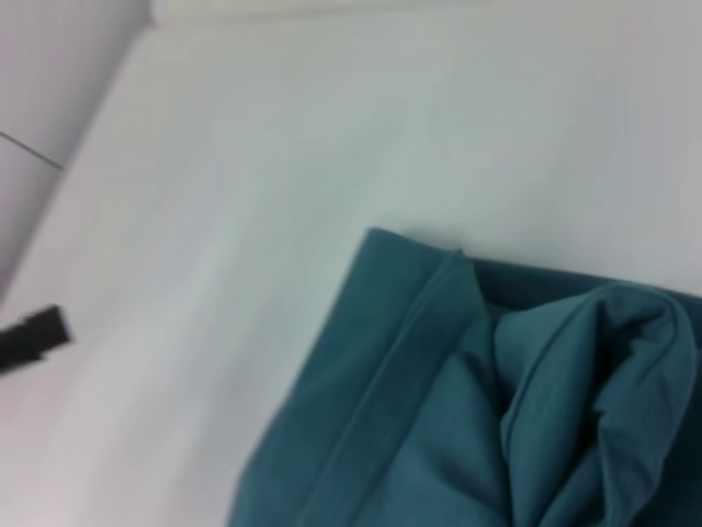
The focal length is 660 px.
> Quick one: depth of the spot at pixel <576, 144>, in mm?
340
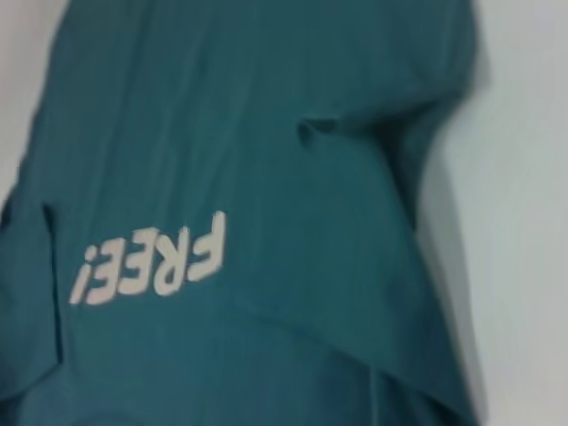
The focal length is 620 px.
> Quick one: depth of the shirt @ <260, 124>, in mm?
454
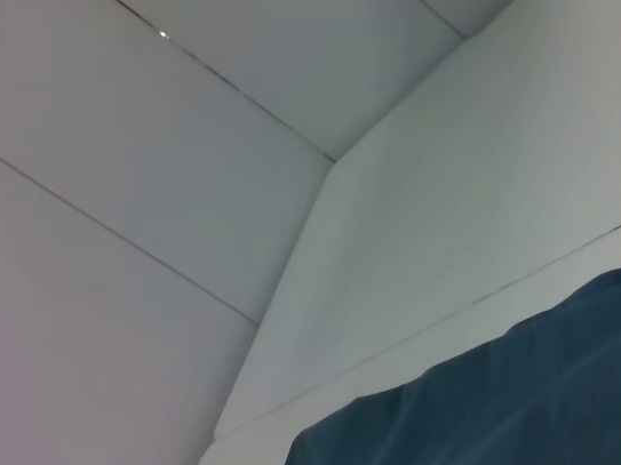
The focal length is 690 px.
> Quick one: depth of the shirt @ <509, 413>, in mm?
457
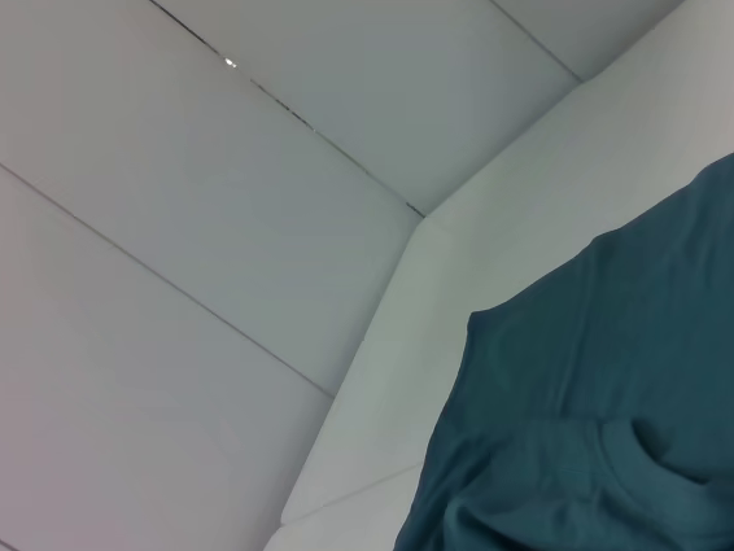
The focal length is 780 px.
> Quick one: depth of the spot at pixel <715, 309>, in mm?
506
